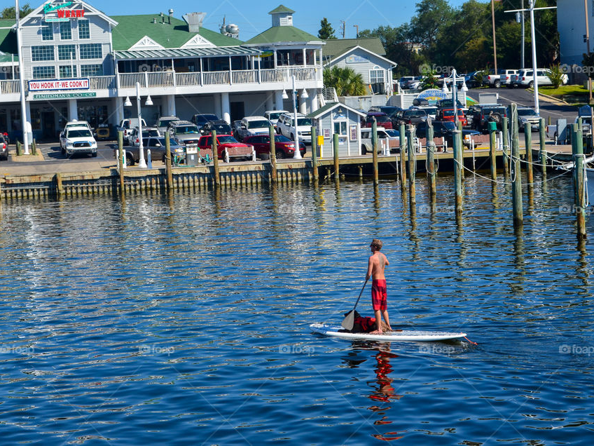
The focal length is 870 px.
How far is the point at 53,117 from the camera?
68.0 metres

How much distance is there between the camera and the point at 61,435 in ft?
46.7

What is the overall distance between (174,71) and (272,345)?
49015 mm

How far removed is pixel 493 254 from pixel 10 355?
15.1 m

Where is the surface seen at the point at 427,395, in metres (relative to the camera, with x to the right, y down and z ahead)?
(2.30, 3.02, 15.43)

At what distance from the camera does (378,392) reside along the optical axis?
15682mm

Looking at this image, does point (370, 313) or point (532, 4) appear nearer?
point (370, 313)

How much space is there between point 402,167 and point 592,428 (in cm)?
2908

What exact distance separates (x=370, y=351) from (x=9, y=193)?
1305 inches

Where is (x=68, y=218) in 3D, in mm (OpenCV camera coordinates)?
(-10292, -206, 39340)

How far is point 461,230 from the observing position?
105 ft

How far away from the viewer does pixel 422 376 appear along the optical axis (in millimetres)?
16368

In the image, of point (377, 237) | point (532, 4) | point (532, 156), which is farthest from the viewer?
point (532, 4)

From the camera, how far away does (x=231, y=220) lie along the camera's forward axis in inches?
1455

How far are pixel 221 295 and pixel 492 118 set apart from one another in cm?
3648

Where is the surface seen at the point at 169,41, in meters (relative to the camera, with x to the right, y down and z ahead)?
(-10.06, -14.33, 69.10)

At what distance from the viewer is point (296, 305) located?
71.9 feet

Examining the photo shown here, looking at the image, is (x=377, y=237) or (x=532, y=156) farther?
(x=532, y=156)

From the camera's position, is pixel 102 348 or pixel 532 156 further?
pixel 532 156

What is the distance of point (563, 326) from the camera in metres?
18.6

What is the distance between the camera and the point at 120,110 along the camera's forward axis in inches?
2605

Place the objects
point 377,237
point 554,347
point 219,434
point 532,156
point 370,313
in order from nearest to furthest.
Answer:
point 219,434 → point 554,347 → point 370,313 → point 377,237 → point 532,156

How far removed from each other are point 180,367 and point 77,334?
3.74m
